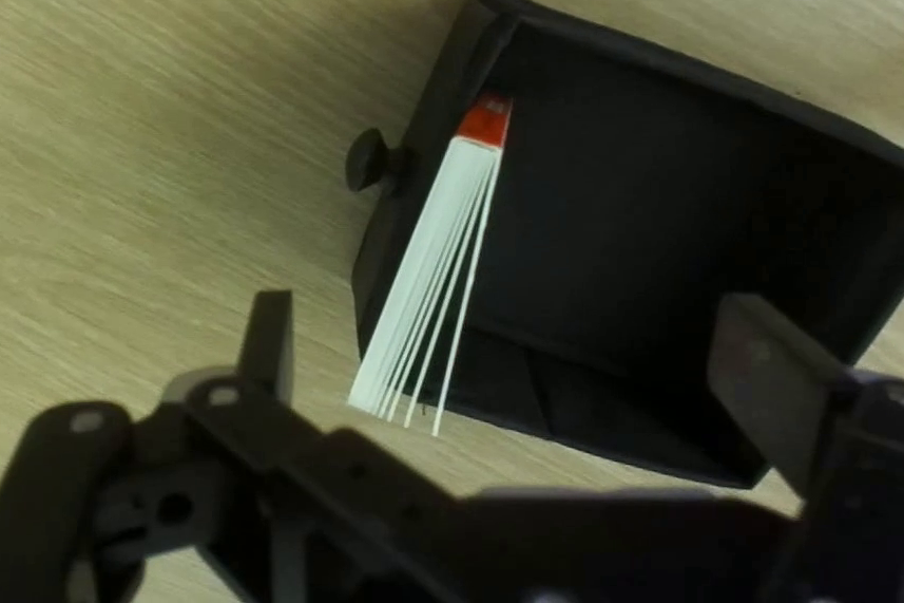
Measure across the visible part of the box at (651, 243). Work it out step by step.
Real span ~ 14.2 cm
Opposite edges: (575, 447), (718, 69)
Apparent span = sqrt((718 - 575)**2 + (447 - 69)**2) = 404 px
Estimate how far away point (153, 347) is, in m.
0.340
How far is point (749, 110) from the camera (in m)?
0.297
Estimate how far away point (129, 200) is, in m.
0.313
